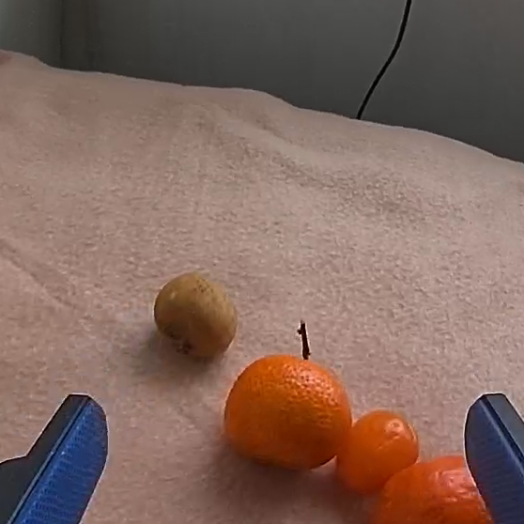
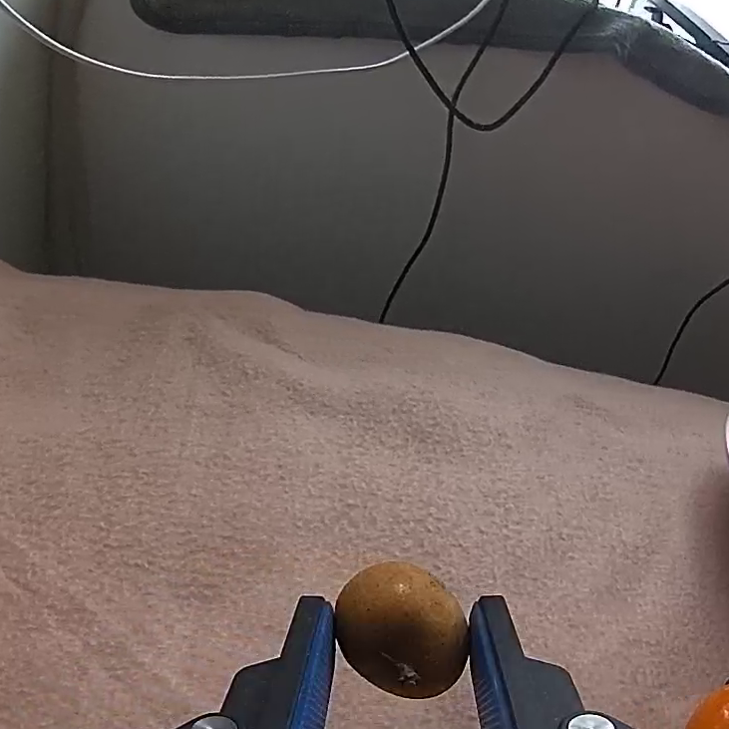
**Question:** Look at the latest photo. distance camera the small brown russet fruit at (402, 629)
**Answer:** Somewhere near 0.113m.

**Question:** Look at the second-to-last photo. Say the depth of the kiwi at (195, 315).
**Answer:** 0.184m.

